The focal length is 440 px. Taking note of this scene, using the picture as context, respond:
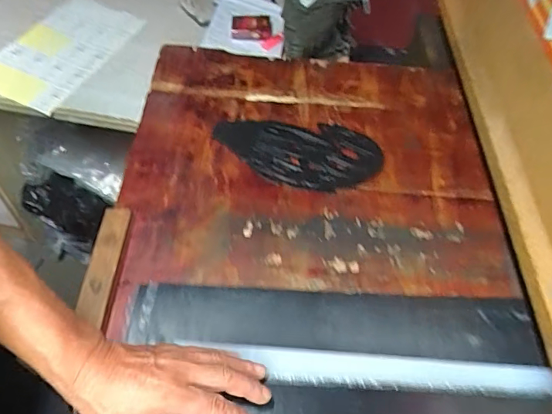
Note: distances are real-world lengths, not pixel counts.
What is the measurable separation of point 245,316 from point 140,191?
0.237 meters

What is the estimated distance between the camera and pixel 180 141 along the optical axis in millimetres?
674

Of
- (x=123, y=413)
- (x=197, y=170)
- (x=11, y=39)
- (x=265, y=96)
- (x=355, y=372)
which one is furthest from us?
(x=11, y=39)

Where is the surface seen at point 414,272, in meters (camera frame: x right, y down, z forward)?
(0.181, 0.085, 0.578)

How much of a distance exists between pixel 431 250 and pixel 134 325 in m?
0.394

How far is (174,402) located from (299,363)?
14.8 centimetres

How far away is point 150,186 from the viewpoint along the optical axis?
62.7 cm

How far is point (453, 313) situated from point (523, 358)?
0.091 m

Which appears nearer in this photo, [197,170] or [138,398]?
[138,398]

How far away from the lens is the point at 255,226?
600 millimetres

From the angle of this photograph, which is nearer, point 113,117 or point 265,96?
point 265,96

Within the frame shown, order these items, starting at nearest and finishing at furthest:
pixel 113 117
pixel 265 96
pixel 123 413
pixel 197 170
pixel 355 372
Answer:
pixel 123 413 < pixel 355 372 < pixel 197 170 < pixel 265 96 < pixel 113 117

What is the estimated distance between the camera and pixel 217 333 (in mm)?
524

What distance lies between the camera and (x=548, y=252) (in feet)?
1.667

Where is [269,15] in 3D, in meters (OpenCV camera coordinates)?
(-0.016, -0.444, 1.013)

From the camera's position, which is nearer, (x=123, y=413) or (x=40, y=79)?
(x=123, y=413)

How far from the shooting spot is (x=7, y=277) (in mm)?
365

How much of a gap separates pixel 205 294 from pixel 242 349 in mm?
91

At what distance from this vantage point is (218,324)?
52.6 centimetres

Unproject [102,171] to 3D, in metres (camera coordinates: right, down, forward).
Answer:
(-0.468, -0.097, 1.184)

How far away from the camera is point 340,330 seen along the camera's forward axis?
0.524m

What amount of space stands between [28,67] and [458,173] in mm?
891

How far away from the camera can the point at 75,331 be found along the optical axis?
0.386m
